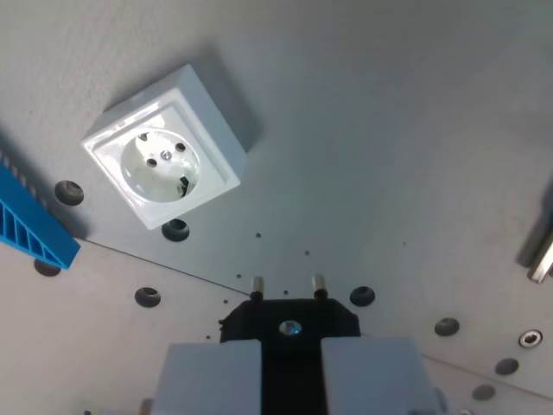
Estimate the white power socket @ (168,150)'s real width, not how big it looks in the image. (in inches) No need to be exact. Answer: About 3 inches
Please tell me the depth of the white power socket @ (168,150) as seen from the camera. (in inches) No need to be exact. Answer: About 11 inches
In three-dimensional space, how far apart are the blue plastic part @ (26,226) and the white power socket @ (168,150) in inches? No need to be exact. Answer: About 4 inches
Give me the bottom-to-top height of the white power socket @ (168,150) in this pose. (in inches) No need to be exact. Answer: About 2 inches
